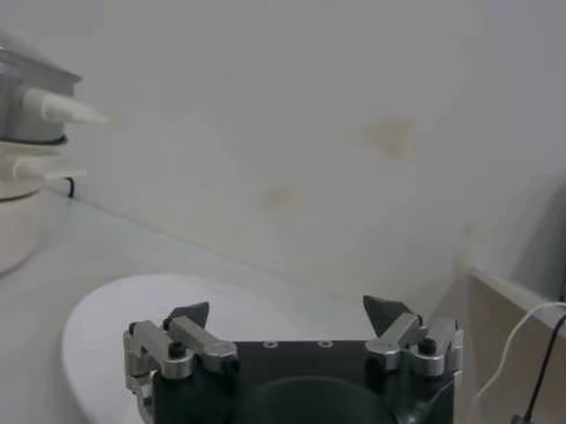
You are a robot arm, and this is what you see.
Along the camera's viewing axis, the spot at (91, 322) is 34.4cm out.
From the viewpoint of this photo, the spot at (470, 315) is 74.6cm away.
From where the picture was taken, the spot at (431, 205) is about 71.8cm away.
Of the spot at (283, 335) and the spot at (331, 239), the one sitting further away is the spot at (331, 239).
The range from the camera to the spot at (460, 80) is 67.8cm.
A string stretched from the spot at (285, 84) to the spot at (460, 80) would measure 30.9cm.
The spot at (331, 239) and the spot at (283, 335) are 27.4cm apart.
